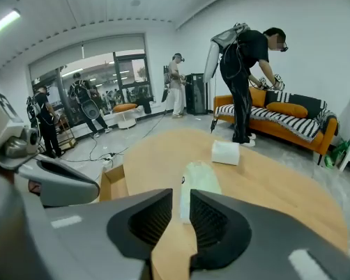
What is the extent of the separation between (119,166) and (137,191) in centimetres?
28.6

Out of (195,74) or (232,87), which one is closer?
(232,87)

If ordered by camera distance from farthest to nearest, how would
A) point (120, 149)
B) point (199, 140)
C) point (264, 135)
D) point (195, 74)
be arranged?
point (195, 74)
point (120, 149)
point (264, 135)
point (199, 140)

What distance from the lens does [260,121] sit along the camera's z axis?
1014mm

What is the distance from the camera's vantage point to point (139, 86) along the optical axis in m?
2.764

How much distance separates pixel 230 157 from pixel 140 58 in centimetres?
336.0

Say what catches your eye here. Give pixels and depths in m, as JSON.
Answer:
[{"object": "bending person", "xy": [245, 79], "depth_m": 0.744}]

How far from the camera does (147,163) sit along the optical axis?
1.383ft

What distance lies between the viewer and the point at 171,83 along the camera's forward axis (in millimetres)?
2094

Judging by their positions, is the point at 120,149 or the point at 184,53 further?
the point at 184,53

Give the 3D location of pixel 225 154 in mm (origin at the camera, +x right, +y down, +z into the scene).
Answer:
(171, 49, 332)

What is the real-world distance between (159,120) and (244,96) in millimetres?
2036

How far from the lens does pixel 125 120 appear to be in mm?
2315

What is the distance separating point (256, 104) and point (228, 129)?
22.65 inches

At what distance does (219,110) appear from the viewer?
5.007 ft

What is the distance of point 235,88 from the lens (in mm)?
824

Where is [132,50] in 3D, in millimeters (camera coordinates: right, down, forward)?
(-1178, -2413, 2249)

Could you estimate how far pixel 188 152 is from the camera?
44.7 centimetres
